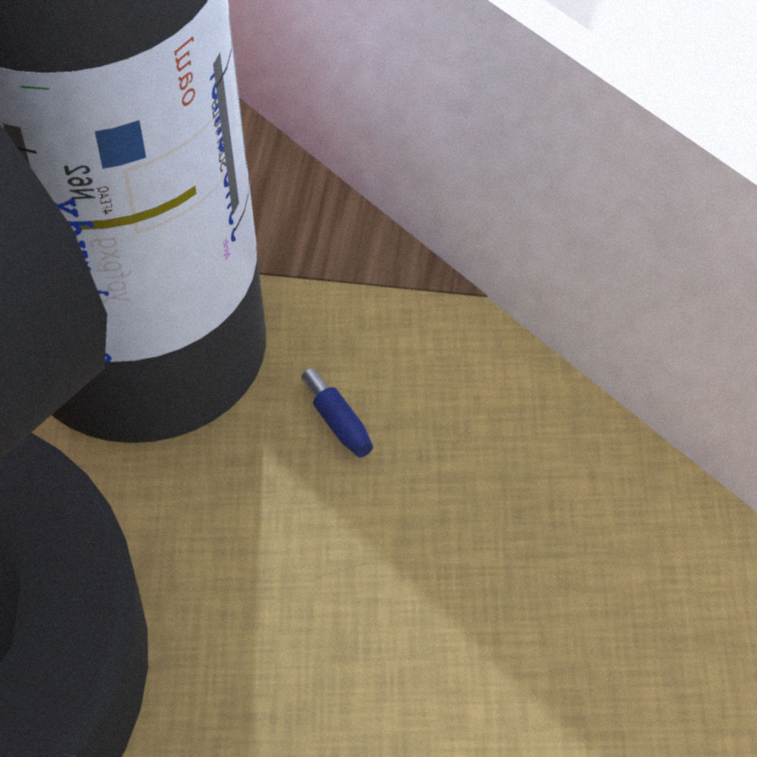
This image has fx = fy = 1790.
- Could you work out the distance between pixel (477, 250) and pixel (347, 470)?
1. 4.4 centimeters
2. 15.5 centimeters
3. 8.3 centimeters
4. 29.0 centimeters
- 3. 8.3 centimeters
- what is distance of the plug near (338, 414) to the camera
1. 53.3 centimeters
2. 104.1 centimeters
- 1. 53.3 centimeters
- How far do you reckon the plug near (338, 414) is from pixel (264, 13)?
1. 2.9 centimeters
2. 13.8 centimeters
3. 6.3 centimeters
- 2. 13.8 centimeters
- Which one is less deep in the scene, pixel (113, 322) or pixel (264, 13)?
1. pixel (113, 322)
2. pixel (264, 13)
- 1. pixel (113, 322)
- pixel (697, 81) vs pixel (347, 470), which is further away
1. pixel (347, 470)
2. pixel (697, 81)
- 2. pixel (697, 81)
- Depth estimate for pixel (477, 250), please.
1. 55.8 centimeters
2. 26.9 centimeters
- 1. 55.8 centimeters
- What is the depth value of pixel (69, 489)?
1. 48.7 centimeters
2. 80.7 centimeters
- 1. 48.7 centimeters
